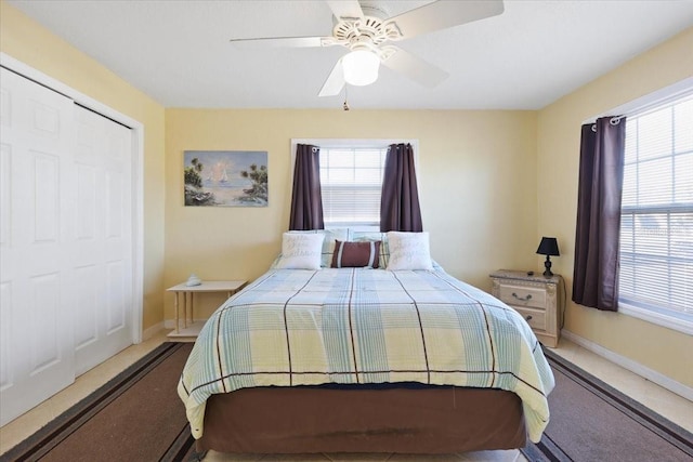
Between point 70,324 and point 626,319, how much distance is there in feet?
14.0

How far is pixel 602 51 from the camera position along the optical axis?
232 cm

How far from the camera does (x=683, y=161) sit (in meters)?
2.16

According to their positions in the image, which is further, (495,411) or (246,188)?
(246,188)

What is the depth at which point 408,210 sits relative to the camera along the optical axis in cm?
340

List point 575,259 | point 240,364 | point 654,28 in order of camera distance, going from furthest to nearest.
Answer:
1. point 575,259
2. point 654,28
3. point 240,364

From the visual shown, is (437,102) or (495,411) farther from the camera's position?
(437,102)

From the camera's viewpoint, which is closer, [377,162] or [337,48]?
[337,48]

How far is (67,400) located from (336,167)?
2.96 metres

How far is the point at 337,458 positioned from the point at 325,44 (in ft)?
6.91

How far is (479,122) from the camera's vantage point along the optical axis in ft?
11.7

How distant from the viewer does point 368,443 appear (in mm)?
1469

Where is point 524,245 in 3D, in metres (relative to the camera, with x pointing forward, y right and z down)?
(3.57, 2.03, 0.16)

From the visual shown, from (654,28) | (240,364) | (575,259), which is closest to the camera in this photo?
(240,364)

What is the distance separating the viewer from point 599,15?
76.0 inches

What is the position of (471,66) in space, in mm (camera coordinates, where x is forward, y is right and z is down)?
(2561, 1025, -1349)

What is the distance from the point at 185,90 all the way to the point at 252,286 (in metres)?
2.18

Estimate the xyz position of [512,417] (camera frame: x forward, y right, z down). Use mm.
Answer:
(1454, 774, 867)

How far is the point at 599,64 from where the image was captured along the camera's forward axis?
2512 mm

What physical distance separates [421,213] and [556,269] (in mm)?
1490

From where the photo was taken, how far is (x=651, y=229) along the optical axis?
237 centimetres

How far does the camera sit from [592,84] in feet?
9.19

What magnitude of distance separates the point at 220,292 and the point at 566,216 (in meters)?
3.69
